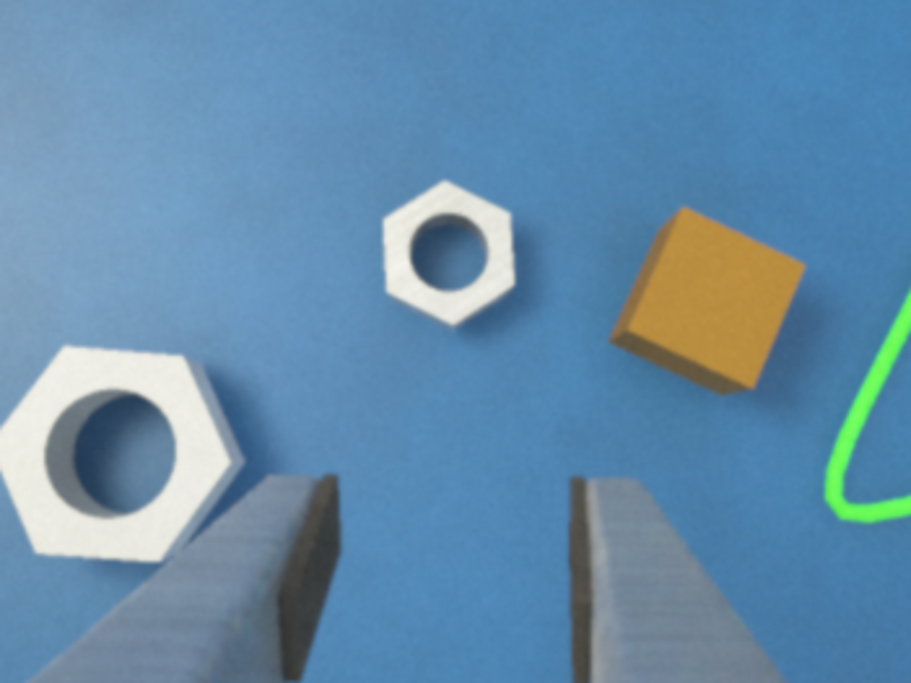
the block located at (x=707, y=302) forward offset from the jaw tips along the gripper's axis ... 11 centimetres
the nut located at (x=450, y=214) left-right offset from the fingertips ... left: 1 centimetre
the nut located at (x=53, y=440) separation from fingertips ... 13 centimetres
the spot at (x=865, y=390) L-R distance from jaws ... right: 8 centimetres
